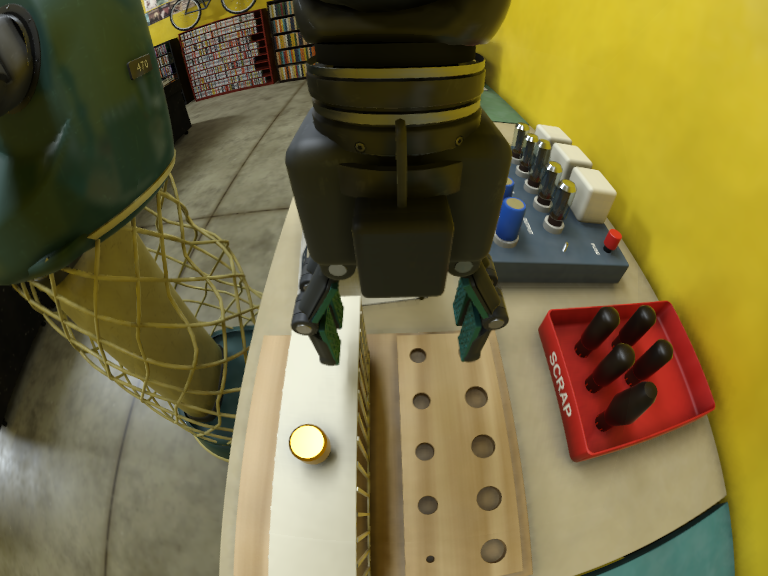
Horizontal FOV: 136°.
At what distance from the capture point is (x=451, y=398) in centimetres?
35.3

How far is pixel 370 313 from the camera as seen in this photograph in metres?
0.457

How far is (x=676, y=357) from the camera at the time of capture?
365mm

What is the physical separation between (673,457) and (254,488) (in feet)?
1.791

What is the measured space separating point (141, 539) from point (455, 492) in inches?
56.23

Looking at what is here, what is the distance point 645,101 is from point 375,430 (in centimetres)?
72.9

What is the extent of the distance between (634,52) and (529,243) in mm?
488

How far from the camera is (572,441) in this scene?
0.997 feet

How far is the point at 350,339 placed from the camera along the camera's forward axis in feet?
0.936

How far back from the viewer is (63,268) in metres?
0.317

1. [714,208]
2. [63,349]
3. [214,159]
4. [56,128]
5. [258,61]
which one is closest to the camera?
[56,128]

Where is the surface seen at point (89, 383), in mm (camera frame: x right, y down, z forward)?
(-1632, 529, 1210)

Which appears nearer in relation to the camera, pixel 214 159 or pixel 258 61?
pixel 214 159

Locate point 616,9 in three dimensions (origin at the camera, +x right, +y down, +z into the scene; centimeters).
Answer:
(49.2, -58.9, 37.0)

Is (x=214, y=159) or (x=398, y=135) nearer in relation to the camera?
(x=398, y=135)

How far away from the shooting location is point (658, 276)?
451mm

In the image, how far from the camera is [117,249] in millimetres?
553

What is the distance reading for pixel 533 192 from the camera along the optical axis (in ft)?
1.796

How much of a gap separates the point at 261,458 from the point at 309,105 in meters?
4.104

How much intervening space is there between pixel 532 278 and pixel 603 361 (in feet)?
0.588

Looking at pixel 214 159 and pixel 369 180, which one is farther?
pixel 214 159

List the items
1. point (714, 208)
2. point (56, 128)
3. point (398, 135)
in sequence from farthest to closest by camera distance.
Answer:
point (714, 208) > point (56, 128) > point (398, 135)

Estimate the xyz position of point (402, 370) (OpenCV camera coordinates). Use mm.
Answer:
(22, 99, 379)
